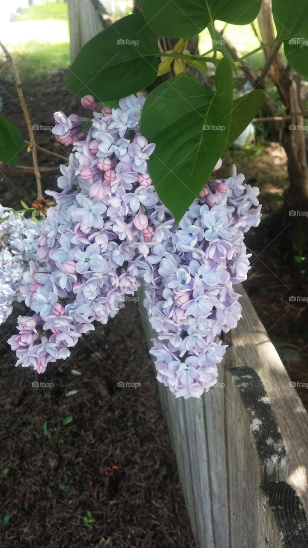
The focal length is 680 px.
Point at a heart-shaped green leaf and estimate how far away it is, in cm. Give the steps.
Position in the image: (187, 135)
Edge pixels: (176, 222), (222, 59)
Span in the image = sqrt((222 - 176)^2 + (222 - 59)^2) = 169 px
Real span ≈ 9.0 cm
Depth = focal length * real span / span in the image = 680 * 9.0 / 169 = 36.2 cm
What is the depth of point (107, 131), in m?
0.37
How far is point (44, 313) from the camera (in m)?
0.39
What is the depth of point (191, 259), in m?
0.38
